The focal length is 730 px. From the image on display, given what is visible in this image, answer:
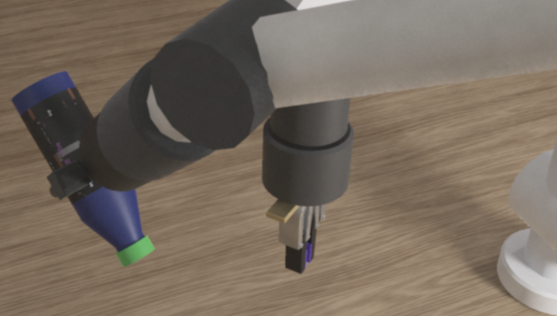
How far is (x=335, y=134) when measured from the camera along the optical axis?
64.8 centimetres

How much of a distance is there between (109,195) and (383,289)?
1.644 feet

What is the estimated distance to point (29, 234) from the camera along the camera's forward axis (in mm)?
1053

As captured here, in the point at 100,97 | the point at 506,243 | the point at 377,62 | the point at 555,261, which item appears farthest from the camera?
the point at 100,97

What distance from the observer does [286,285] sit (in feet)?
3.21

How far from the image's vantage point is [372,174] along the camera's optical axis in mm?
1182

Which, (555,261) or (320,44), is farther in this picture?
(555,261)

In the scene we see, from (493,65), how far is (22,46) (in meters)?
1.39

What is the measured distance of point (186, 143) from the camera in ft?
1.34

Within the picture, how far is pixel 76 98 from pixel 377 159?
70.8 centimetres

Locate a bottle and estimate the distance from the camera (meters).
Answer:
(58,144), 0.577 meters

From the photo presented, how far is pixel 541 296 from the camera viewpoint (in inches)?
36.60

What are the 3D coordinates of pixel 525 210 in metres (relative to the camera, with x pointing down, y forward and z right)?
(0.066, 0.926, 0.311)

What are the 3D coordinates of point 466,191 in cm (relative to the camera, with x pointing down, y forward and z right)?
(5.2, 114.9, 29.4)

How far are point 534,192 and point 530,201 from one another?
13mm

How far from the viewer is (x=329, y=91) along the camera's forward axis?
323 mm

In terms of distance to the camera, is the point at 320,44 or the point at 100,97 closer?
the point at 320,44

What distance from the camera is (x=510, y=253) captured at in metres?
0.98
